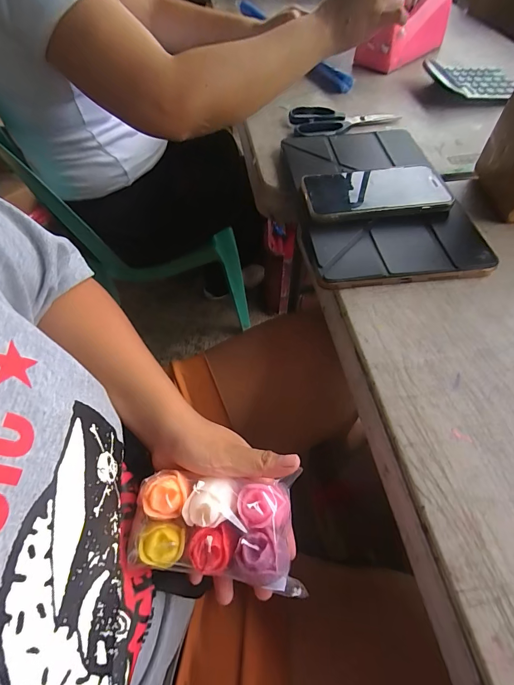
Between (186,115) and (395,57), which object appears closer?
(186,115)

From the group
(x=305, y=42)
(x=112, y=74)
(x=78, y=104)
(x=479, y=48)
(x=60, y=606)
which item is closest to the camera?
(x=60, y=606)

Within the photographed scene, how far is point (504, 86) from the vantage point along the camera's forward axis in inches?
22.19

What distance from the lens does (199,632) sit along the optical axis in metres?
0.302

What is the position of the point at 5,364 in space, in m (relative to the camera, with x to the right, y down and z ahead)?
(-0.137, 0.012, 0.187)

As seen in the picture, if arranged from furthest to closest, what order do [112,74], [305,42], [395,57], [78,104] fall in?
[395,57] → [78,104] → [305,42] → [112,74]

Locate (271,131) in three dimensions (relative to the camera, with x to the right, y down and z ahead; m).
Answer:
(0.022, -0.309, 0.502)

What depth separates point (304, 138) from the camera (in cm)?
47.7

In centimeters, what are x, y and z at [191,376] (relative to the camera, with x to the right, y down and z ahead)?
(-7.9, 4.1, 41.5)

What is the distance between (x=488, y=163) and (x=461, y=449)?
38.4cm

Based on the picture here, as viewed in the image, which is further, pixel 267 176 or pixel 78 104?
pixel 78 104

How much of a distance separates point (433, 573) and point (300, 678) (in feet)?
0.505

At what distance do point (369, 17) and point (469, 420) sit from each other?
21.21 inches

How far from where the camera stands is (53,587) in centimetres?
17.9

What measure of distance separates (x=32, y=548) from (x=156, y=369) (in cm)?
16.2

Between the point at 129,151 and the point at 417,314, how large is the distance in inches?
23.05

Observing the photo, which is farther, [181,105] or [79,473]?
[181,105]

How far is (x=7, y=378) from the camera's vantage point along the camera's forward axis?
18.6 centimetres

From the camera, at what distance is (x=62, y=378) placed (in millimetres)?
221

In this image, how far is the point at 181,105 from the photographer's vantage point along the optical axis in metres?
0.417

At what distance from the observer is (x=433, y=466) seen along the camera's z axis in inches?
9.73

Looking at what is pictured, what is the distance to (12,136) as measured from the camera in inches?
22.17

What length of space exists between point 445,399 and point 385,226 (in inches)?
7.77
